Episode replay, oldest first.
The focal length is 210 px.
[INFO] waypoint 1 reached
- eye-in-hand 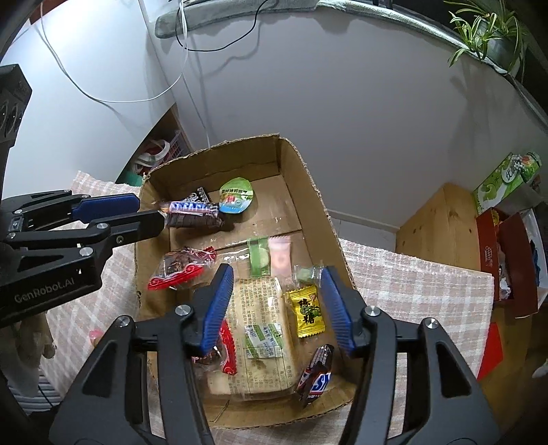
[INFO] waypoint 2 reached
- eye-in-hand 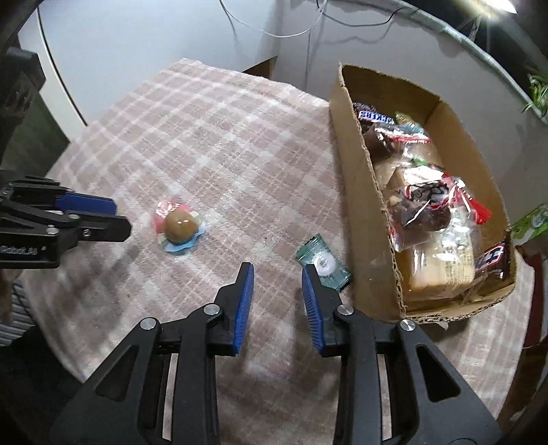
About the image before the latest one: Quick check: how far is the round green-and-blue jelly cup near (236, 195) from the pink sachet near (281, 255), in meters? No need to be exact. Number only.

0.08

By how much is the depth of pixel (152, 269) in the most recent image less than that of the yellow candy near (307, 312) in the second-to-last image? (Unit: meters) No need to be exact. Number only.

0.04

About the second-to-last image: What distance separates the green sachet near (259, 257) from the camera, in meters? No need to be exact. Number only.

0.21

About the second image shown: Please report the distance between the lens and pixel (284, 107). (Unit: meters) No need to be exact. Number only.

0.23

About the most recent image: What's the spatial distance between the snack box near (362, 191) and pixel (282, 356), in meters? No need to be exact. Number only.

0.12

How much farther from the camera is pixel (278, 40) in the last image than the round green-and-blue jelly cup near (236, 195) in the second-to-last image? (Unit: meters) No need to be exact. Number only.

0.30

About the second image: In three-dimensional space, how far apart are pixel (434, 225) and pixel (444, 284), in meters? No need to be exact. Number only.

0.05

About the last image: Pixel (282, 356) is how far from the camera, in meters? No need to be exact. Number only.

0.12

